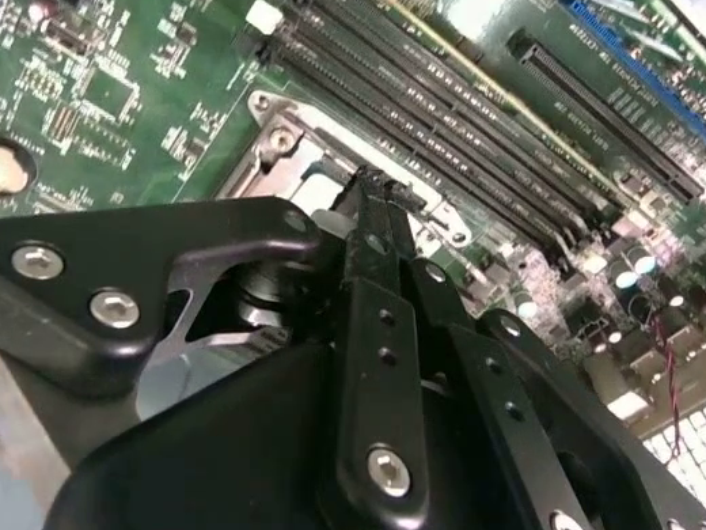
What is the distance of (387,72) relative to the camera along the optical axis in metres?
0.177

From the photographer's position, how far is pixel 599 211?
8.15 inches

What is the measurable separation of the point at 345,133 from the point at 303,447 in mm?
140

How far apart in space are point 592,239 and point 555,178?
0.091 feet

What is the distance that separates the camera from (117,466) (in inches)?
2.22

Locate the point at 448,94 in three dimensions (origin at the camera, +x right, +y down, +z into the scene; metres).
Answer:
(0.032, -0.058, 0.181)

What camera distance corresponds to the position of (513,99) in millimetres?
184

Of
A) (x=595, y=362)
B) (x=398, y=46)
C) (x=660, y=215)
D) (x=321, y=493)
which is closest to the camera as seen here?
(x=321, y=493)

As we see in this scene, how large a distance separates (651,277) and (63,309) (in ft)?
0.764

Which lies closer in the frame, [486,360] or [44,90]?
[486,360]

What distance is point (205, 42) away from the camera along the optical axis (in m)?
0.172

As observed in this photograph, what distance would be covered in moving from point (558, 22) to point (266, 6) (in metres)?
0.093

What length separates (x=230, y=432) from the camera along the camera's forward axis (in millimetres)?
67

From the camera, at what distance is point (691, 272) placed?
0.231m

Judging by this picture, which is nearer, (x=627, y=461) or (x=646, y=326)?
(x=627, y=461)

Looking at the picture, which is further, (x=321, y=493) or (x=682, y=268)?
(x=682, y=268)

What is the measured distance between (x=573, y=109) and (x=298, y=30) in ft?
0.312

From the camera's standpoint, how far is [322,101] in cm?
18.4

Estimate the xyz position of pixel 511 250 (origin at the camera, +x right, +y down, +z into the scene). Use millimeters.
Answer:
(65, -6, 224)

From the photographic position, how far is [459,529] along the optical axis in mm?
69

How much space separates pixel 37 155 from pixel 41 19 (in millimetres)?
57

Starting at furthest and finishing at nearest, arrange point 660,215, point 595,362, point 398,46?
point 595,362 > point 660,215 > point 398,46

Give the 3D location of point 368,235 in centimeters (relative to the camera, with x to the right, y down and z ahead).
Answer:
(0.4, -0.7, 12.6)
